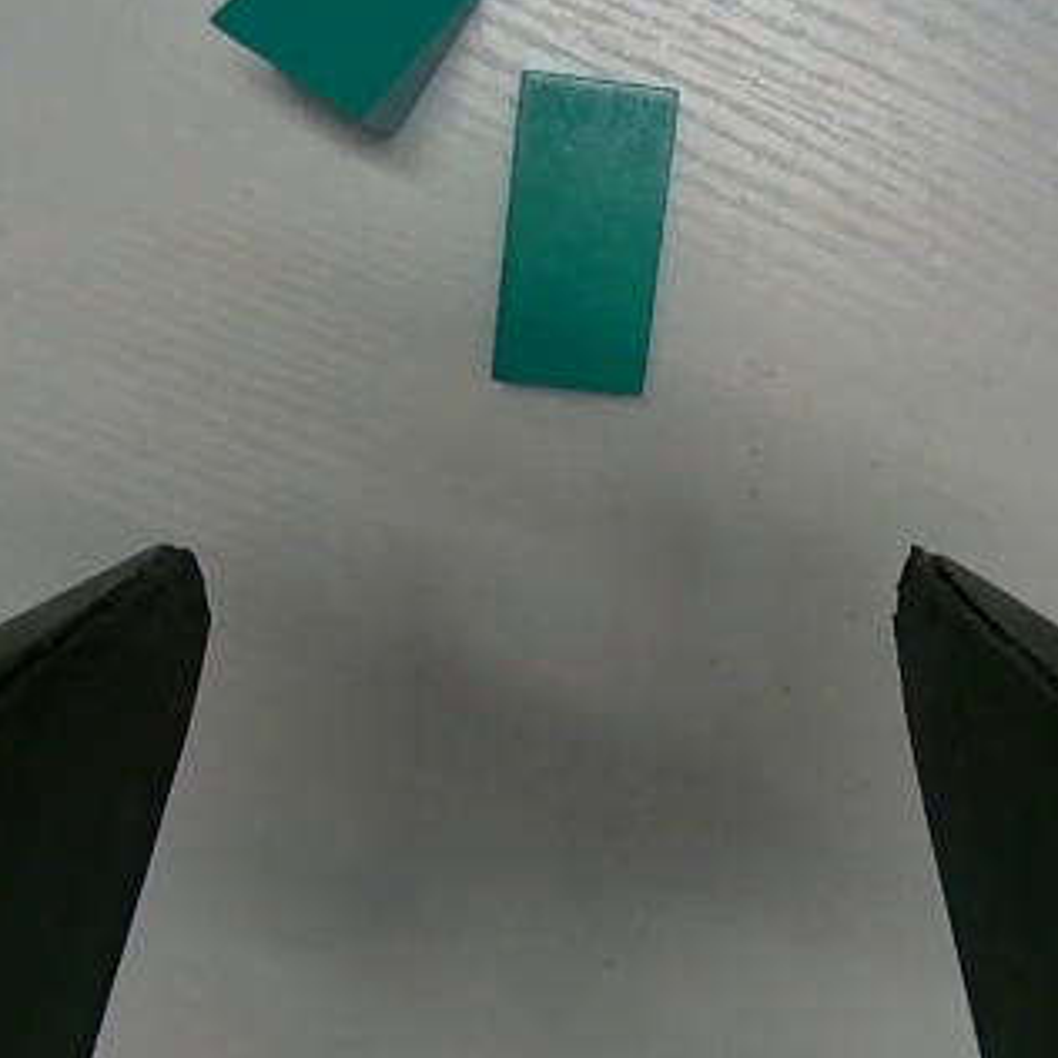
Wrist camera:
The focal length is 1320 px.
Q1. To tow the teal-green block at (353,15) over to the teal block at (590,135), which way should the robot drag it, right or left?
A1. right

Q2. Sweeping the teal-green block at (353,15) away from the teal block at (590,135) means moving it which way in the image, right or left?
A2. left

